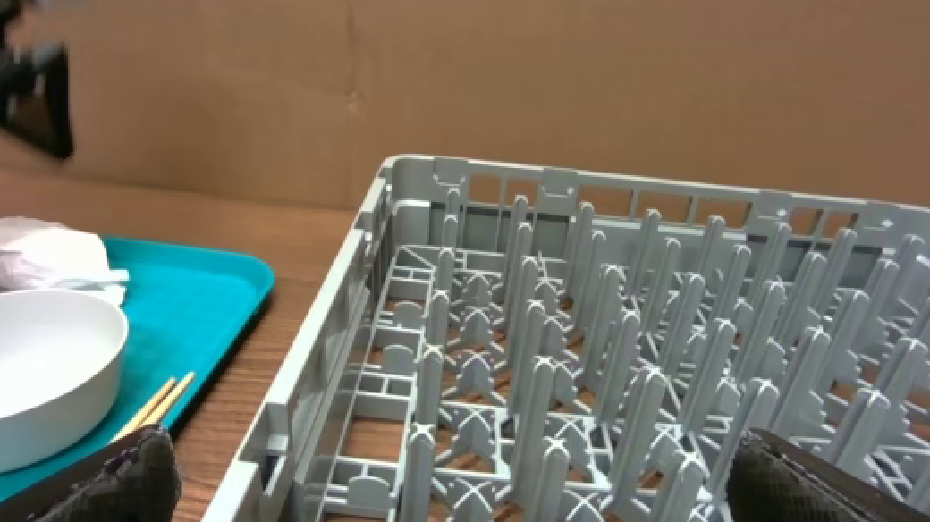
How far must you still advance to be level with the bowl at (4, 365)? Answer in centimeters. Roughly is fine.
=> 21
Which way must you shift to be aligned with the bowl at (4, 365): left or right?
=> left
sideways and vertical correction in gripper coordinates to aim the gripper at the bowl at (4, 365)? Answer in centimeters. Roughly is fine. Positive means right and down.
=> [-27, 14]
